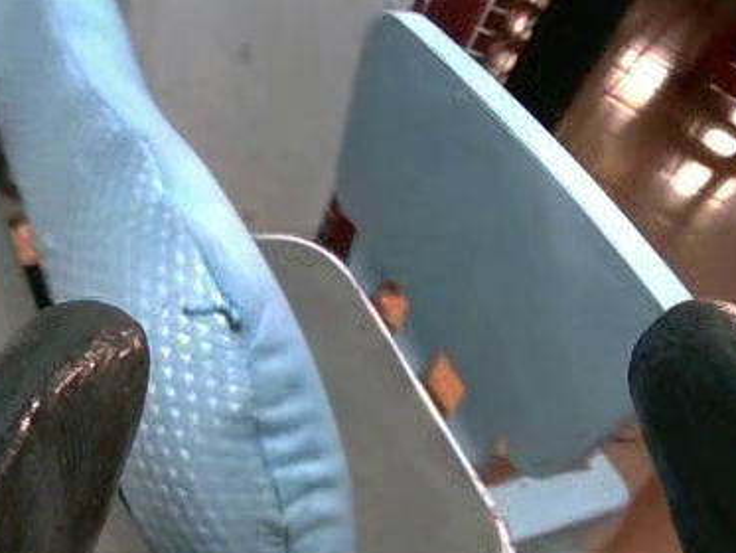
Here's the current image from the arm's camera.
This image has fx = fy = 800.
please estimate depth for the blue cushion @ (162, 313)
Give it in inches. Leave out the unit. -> 10.2
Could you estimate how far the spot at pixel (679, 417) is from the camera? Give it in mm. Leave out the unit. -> 92
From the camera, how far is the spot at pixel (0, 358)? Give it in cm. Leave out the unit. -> 7.8
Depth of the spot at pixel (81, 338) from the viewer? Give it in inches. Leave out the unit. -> 3.3
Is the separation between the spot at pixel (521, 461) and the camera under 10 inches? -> no
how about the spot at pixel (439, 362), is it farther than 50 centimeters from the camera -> yes
